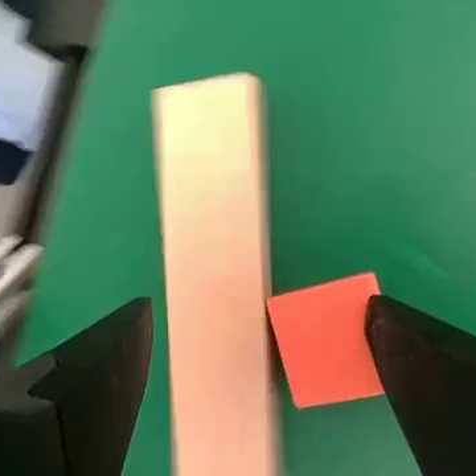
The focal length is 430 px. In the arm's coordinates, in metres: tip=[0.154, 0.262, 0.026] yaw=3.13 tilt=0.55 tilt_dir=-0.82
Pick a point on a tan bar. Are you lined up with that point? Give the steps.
Tan bar: pixel (209, 265)
Spot straight below the gripper: (266, 310)
Error right in the picture ≈ -0.016 m
Error up in the picture ≈ 0.012 m
Picture right, in the arm's axes = (cos(yaw), sin(yaw)) = (cos(3.13), sin(3.13)) = (-1.000, 0.012)
Picture up, in the arm's axes = (-sin(yaw), cos(yaw)) = (-0.012, -1.000)
Move = error right × picture right + error up × picture up = -0.016 × (-1.000, 0.012) + 0.012 × (-0.012, -1.000) = (0.016, -0.012) m
Target = tip + move = (0.154, 0.262) + (0.016, -0.012) = (0.170, 0.250) m
Length of the move = √(0.016² + (-0.012)²) = 0.02000 m
Lined up (within 0.02 m)? 0.02000 ≥ 0.02, so no
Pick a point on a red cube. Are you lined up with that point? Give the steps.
Red cube: pixel (324, 340)
Spot straight below the gripper: (266, 310)
Error right in the picture ≈ 0.015 m
Error up in the picture ≈ -0.008 m
Picture right, in the arm's axes = (cos(yaw), sin(yaw)) = (cos(3.13), sin(3.13)) = (-1.000, 0.012)
Picture up, in the arm's axes = (-sin(yaw), cos(yaw)) = (-0.012, -1.000)
Move = error right × picture right + error up × picture up = 0.015 × (-1.000, 0.012) + (-0.008) × (-0.012, -1.000) = (-0.015, 0.008) m
Target = tip + move = (0.154, 0.262) + (-0.015, 0.008) = (0.139, 0.270) m
Length of the move = √((-0.015)² + 0.008²) = 0.017 m
Lined up (within 0.02 m)? 0.017 < 0.02, so yes
